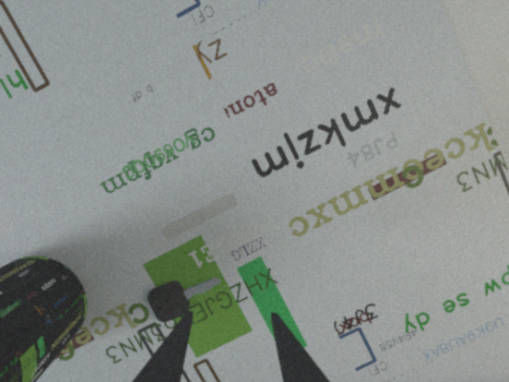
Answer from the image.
> How far should the end effector advance along its axis to be level with the key? Use a full sentence.
Ignoring sideways offset, the key is ahead of the fingertips along the gripper's pointing direction by 0.070 m.
> For alignment with the can, is a left correction of the hand required? Yes or no?
Yes
> The point at [27, 98] — how far ahead of the fingertips along the approach axis? Use a full sentence.
The remaining forward travel before the fingers are even with the point at [27, 98] is 0.075 m.
> is it lined up with the key within 0.02 m or not
Yes or no?
No
> In the wrist cam view, is the can up or down from where the gripper points, and by how much? Use a full sentence.
To line the gripper up with the can in its own frame, it must move 0.012 m down.
> Shift needed to aim at the point at [317, 156], excluding any forward motion? Use a full sentence.
Lining up the fingers on the point at [317, 156] means moving them 0.056 m to the right and 0.065 m up.
> How far to go forward till I'm level with the point at [227, 0]? Use a full sentence.
The point at [227, 0] lies ahead of the gripper tips, along the gripper axis, by 0.079 m.
